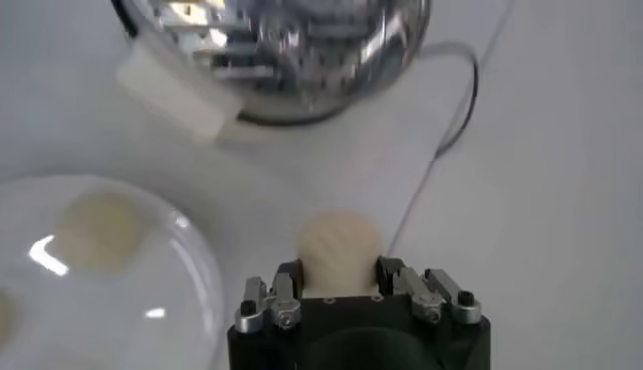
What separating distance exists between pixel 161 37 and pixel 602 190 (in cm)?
106.9

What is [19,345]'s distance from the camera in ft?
1.143

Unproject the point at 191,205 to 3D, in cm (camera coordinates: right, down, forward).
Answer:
(-17.5, 1.9, 43.5)

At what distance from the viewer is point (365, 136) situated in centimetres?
56.2

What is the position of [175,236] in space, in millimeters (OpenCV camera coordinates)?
(-186, 57, 411)

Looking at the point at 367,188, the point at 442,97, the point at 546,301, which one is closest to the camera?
the point at 367,188

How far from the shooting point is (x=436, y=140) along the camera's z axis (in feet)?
2.058

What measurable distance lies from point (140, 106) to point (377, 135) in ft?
1.183

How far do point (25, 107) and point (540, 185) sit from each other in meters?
0.922

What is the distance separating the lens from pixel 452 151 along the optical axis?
625 millimetres

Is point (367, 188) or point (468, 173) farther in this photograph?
point (468, 173)

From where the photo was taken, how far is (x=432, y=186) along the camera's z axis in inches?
23.63

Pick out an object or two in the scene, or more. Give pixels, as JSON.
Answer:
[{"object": "bun", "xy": [340, 246]}]

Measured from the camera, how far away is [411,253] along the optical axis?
1.913ft

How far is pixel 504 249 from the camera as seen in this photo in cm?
70.2

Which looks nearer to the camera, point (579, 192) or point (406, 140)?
point (406, 140)

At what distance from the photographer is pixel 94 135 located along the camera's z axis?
385 millimetres

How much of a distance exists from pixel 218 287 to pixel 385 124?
0.373m
